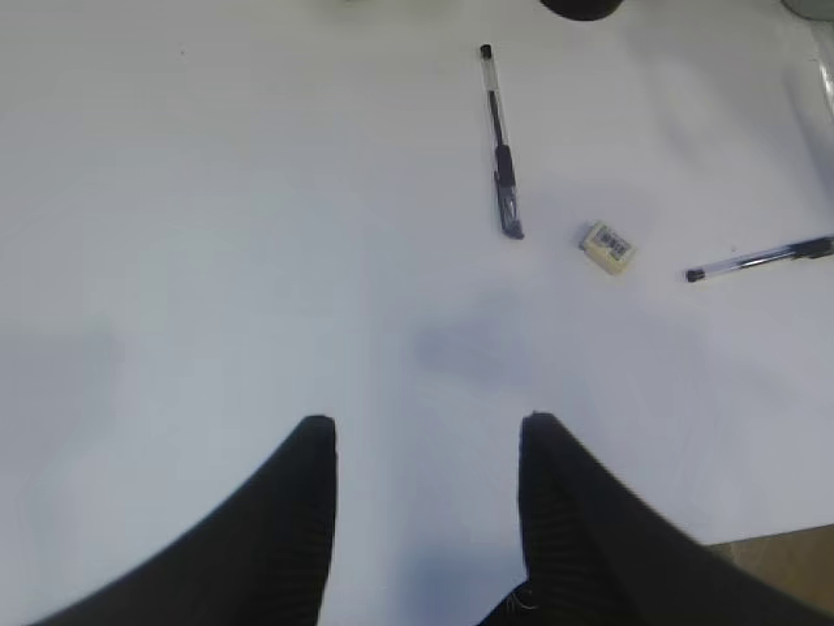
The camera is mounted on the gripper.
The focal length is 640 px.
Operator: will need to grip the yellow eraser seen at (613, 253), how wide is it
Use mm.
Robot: 32 millimeters
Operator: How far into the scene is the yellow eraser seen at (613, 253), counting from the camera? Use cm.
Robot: 42.2 centimeters
